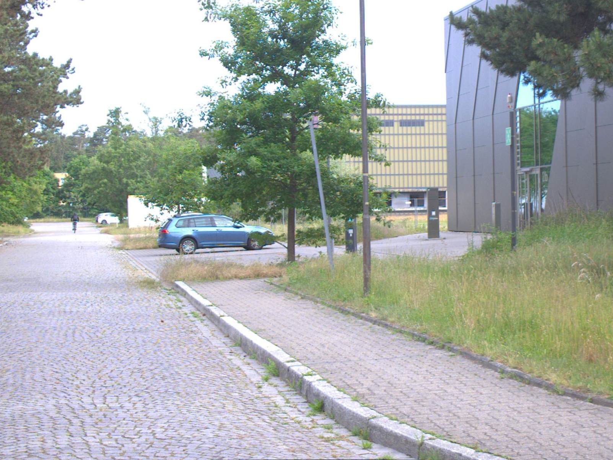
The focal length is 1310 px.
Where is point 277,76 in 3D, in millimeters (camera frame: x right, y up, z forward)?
(-696, 3639, 31452)

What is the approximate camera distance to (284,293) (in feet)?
75.8

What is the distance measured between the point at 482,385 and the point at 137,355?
483cm

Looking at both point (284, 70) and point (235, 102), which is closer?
point (235, 102)

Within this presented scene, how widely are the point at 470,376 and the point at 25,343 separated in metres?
6.48

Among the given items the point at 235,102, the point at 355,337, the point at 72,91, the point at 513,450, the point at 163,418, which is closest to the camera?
the point at 513,450

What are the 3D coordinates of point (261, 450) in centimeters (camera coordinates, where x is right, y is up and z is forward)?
(-30, -148, 888)

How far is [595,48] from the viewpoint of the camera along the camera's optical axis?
2115cm

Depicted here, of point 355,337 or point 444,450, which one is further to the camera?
point 355,337

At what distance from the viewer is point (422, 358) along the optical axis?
1260cm

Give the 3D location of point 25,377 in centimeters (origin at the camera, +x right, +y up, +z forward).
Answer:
(-262, -137, 1230)

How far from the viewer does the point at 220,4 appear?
29822mm

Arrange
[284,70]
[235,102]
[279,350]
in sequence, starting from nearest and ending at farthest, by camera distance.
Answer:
[279,350] → [235,102] → [284,70]

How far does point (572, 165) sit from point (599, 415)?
38131 mm

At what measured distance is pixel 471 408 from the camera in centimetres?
992

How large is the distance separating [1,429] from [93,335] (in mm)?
7417

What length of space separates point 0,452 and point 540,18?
1397cm

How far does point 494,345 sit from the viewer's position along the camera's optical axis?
12271mm

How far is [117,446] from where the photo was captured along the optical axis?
8867mm

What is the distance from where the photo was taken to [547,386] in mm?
10420

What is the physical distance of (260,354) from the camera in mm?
15099

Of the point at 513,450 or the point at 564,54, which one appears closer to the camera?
the point at 513,450

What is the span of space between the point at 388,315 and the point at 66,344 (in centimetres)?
402
